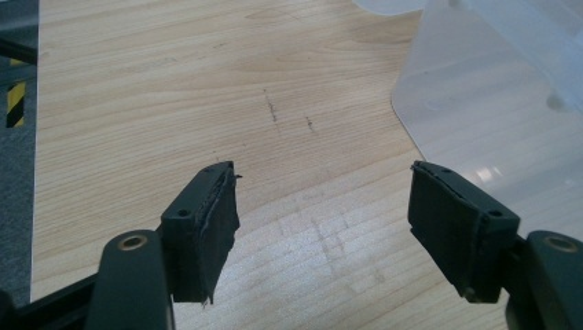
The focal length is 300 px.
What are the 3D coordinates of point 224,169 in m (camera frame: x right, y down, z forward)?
(-0.021, 0.002, 0.095)

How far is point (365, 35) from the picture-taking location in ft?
0.785

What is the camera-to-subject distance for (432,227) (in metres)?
0.089

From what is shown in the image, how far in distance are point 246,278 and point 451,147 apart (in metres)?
0.133

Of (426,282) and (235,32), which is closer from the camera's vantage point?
(426,282)

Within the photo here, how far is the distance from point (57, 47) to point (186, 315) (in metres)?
0.224

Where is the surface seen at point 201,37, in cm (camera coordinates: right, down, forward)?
(-7.1, -10.0, 23.5)

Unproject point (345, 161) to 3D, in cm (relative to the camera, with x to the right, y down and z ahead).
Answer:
(3.4, -0.1, 18.5)

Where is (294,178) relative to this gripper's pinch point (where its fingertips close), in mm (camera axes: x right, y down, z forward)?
(-8, 2, 67)

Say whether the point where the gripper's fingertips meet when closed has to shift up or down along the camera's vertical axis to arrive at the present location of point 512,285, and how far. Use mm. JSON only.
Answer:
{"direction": "down", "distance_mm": 21}

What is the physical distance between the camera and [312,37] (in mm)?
236

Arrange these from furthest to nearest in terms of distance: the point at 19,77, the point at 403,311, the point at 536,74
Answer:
1. the point at 19,77
2. the point at 403,311
3. the point at 536,74

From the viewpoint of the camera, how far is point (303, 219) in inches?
6.58

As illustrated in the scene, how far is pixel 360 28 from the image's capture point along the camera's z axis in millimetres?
243

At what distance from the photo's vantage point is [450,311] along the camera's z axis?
14.5 centimetres

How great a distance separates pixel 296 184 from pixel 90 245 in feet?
0.383

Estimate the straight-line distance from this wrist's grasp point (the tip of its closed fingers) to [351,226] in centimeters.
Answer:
6.4

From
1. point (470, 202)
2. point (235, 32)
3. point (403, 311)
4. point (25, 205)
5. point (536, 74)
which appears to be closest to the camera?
point (470, 202)

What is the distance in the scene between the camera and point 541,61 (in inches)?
3.95

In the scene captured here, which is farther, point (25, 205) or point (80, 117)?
point (25, 205)

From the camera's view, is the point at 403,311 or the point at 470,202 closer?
the point at 470,202

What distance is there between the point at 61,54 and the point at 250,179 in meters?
0.182

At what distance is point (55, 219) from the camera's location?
6.47 inches

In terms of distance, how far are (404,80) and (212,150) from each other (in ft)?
0.420

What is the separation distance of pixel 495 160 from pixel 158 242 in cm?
15.2

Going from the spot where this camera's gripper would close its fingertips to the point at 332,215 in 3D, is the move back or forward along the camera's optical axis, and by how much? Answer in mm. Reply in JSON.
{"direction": "forward", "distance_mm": 56}

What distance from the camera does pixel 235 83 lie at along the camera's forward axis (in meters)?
0.213
